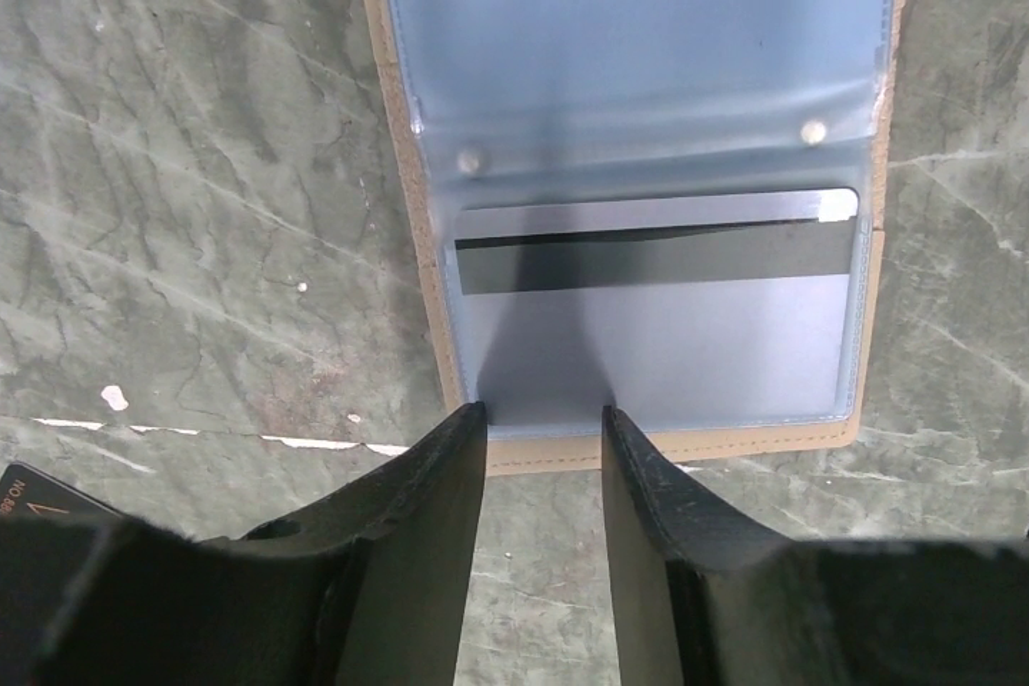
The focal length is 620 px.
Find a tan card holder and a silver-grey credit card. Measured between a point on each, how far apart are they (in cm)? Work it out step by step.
Tan card holder: pixel (709, 448), depth ~ 16.3 cm
Silver-grey credit card: pixel (665, 336), depth ~ 14.4 cm
Offset in the image plane ~ 3.3 cm
Depth offset = 16.3 - 14.4 = 1.9 cm
Total distance = sqrt(offset in the image plane**2 + depth offset**2) = sqrt(3.3**2 + 1.9**2) = 3.8 cm
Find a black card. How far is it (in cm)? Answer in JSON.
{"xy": [37, 493], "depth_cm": 16.6}
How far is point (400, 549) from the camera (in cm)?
7.5
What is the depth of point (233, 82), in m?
0.13
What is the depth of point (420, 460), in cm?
10.3
